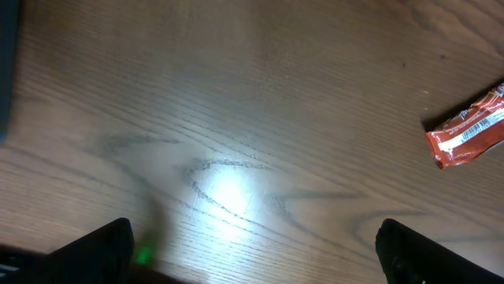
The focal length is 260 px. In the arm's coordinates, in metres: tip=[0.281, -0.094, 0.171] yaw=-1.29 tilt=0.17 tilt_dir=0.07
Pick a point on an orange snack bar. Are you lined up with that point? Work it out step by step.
Orange snack bar: pixel (468, 134)
Where the gripper would land: (246, 125)
Gap right in the picture ~ 0.233 m
Gap up in the picture ~ -0.006 m
Picture right, in the arm's axes = (cos(yaw), sin(yaw)) = (cos(-1.29), sin(-1.29)) = (0.277, -0.961)
Picture up, in the arm's axes = (-sin(yaw), cos(yaw)) = (0.961, 0.277)
Move = gap right * picture right + gap up * picture up = 0.233 * (0.277, -0.961) + (-0.006) * (0.961, 0.277) = (0.059, -0.226) m
Goal = tip + move = (0.281, -0.094) + (0.059, -0.226) = (0.340, -0.320) m
Distance to move = sqrt(0.059**2 + (-0.226)**2) = 0.234 m
Lined up (within 0.02 m)? 0.234 >= 0.02, so no
